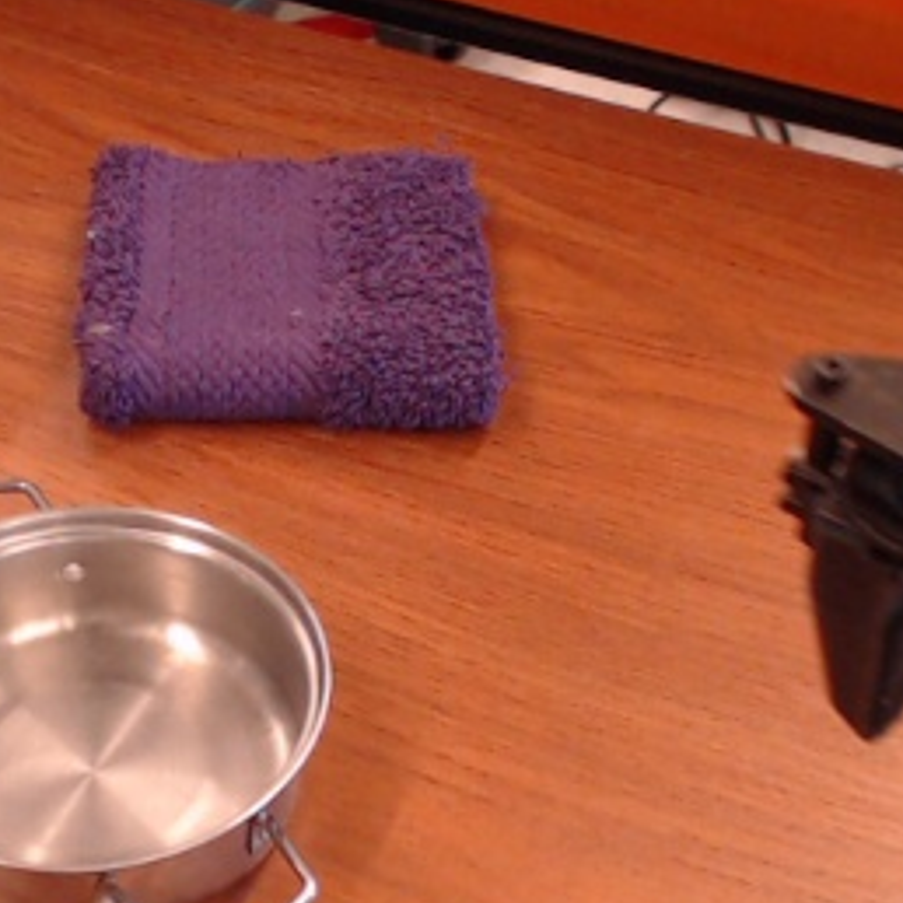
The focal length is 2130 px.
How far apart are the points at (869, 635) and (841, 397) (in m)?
0.041
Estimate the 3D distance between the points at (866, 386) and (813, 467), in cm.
1.9
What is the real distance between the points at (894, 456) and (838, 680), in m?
0.051
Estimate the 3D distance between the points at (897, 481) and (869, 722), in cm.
5.0
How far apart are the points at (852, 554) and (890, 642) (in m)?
0.021
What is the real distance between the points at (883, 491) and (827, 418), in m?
0.015
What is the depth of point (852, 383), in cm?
32.7
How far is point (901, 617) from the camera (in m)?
0.343
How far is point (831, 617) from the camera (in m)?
0.345
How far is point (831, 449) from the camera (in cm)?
33.7
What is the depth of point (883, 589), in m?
0.332
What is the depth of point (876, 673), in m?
0.348
